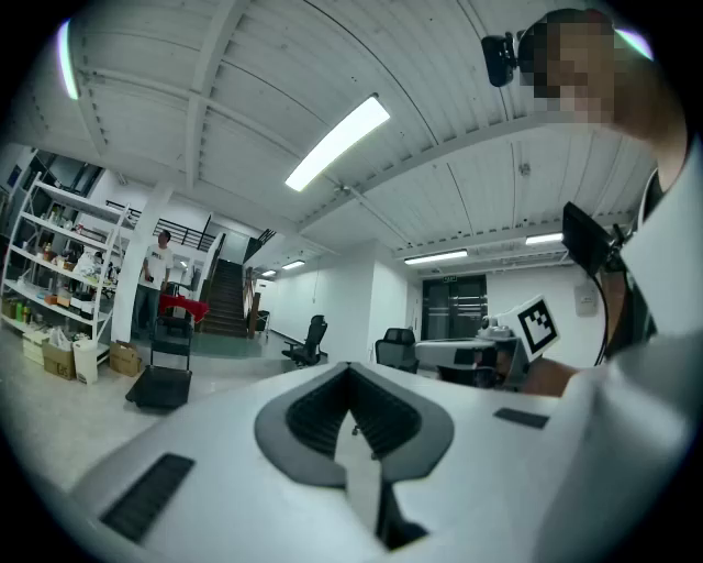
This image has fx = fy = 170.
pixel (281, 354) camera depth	3.10 metres
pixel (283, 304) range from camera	5.60 metres
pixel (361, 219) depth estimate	2.72 metres
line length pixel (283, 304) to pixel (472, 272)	5.91 metres
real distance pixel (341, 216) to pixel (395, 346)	2.19 metres
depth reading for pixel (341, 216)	2.70 metres
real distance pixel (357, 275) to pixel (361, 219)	1.17 metres
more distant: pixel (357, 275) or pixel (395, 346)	pixel (357, 275)
